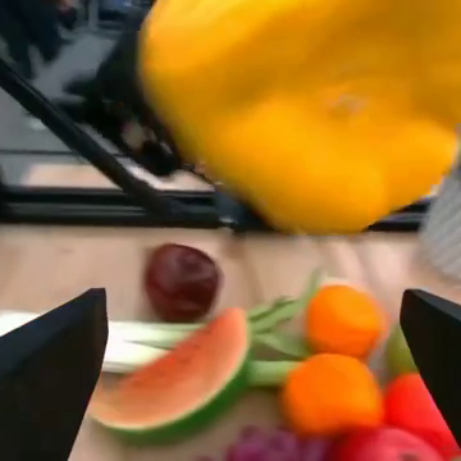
[request] Would pulling the yellow bell pepper at column 315, row 95 to the left bring it closer to the centre of the photo?
[reply] Yes.
[request] Leaving out the nearer of the yellow bell pepper at column 315, row 95 and the orange at column 346, row 324 to the camera, is the orange at column 346, row 324 the one left?
[reply] Yes.
[request] Moving at the same steady speed straight from the camera, which could the gripper reach last, the orange at column 346, row 324 or the yellow bell pepper at column 315, row 95?
[reply] The orange.
